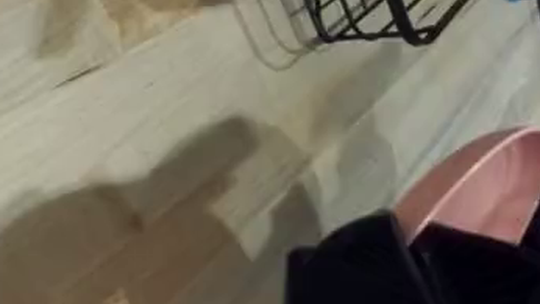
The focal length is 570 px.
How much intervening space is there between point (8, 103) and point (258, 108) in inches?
6.75

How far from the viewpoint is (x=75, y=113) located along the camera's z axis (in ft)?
0.98

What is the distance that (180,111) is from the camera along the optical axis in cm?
34.8

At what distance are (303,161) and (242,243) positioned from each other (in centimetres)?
8.7

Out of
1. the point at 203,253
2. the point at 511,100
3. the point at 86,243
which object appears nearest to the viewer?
the point at 86,243

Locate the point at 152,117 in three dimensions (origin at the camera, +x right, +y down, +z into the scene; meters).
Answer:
(-0.068, -0.020, 0.332)

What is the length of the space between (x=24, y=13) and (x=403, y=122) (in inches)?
14.33

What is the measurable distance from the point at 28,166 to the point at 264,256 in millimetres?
176

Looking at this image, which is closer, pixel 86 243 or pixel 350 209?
pixel 86 243

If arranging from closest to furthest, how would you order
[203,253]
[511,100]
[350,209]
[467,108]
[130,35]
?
1. [130,35]
2. [203,253]
3. [350,209]
4. [467,108]
5. [511,100]

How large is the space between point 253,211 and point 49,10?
18.0 cm

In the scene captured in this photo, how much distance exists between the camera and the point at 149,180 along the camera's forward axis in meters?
0.33

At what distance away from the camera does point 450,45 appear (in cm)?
62.9

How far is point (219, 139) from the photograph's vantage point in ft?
1.22

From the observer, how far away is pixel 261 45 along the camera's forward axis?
40.5cm

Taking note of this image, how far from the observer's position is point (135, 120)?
324mm

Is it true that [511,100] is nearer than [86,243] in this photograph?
No

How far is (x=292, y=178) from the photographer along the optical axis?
42.1cm

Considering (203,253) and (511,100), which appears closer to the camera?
(203,253)

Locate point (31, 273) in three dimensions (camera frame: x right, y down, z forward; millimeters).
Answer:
(-116, 59, 274)

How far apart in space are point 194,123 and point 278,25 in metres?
0.11

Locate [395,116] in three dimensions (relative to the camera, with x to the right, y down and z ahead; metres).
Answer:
(0.118, -0.033, 0.536)

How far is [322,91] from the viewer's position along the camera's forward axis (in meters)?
0.45
